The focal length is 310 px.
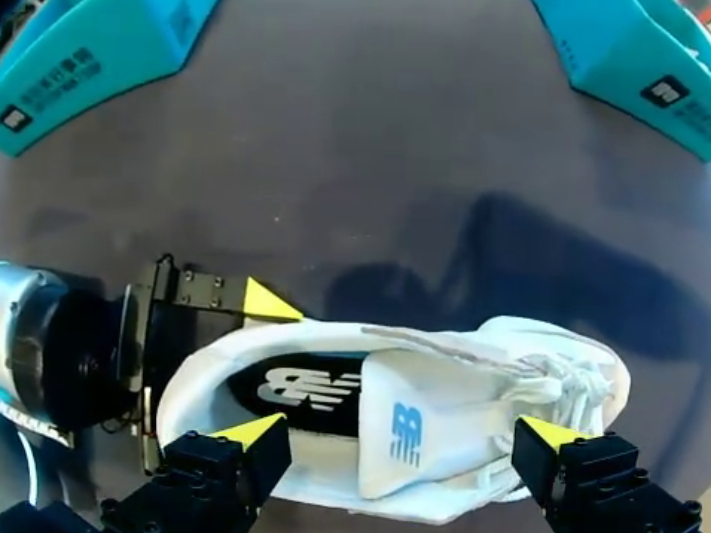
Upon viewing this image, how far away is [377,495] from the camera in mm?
99

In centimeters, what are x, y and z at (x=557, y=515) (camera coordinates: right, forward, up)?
(5.4, 5.3, -6.9)

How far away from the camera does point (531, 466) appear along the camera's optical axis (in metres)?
0.075

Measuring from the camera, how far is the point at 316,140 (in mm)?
225

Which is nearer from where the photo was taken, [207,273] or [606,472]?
[606,472]

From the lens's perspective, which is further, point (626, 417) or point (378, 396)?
point (626, 417)

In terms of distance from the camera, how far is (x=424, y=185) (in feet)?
0.729

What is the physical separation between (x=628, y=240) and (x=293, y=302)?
0.315 metres

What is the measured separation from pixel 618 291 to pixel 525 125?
0.178 meters

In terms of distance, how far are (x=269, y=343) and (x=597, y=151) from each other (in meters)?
0.336

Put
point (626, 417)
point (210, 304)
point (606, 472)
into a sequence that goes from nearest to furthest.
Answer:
point (606, 472), point (210, 304), point (626, 417)

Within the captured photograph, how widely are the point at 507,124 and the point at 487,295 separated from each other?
155 millimetres

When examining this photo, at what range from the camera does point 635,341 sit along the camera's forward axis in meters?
0.211

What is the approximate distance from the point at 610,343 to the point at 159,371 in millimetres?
359

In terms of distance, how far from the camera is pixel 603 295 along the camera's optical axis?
21.6 centimetres

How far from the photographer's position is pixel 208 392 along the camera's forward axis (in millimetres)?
103

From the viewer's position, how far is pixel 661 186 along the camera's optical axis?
0.774ft

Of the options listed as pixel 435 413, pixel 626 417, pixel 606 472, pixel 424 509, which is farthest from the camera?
pixel 626 417

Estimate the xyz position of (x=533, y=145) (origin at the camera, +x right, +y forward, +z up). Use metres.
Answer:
(0.151, 0.231, 0.114)

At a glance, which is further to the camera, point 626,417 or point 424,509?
point 626,417

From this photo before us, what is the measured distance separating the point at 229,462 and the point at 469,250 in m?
0.200

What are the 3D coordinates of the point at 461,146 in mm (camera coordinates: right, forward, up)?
(81, 228, 98)

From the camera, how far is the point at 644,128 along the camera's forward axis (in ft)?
0.809
